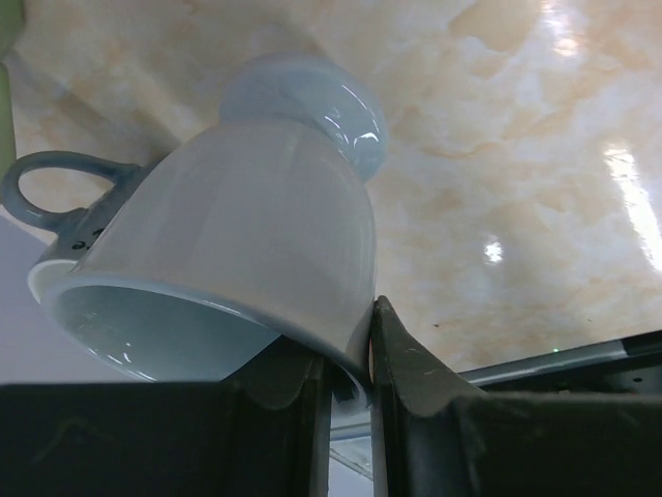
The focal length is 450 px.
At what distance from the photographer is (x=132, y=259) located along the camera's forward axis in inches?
3.83

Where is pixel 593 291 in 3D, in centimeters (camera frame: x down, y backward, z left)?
(2.7, -26.9, -16.3)

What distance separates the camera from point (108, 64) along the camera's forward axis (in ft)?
0.70

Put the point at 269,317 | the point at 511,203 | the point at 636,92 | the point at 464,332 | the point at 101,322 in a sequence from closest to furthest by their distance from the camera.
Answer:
the point at 269,317
the point at 101,322
the point at 636,92
the point at 511,203
the point at 464,332

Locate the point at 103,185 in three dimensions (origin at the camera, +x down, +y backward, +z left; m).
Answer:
(-0.038, -0.273, 0.136)

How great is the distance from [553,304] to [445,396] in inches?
9.89

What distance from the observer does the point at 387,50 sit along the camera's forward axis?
18.5 centimetres

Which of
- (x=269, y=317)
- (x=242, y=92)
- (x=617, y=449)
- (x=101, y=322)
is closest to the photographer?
(x=617, y=449)

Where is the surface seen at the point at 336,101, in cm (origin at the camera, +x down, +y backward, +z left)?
(-4.8, -14.7, -0.2)

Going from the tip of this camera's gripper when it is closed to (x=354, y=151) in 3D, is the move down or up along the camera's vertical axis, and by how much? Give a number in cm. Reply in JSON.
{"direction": "up", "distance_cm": 5.3}

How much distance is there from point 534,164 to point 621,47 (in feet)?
0.20

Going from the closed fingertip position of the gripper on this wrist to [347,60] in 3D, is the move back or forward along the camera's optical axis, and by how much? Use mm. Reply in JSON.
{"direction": "forward", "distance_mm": 42}

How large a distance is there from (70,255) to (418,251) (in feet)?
0.59

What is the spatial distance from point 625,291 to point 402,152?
0.552 feet

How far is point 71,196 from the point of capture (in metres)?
0.29

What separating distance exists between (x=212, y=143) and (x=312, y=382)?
78mm

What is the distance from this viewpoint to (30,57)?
21.7 cm

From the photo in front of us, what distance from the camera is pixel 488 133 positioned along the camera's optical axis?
20.4 centimetres

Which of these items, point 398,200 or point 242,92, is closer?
point 242,92

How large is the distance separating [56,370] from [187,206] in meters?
0.32

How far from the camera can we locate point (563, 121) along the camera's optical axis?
19.3 centimetres

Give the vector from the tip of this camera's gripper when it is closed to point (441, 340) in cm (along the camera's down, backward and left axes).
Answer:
(5.0, -18.7, -7.7)

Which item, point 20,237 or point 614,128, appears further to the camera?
point 20,237

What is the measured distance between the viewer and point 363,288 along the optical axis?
0.12 m

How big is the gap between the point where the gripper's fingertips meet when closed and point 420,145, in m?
0.10

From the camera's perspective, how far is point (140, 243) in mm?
100

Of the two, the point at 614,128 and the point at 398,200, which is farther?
the point at 398,200
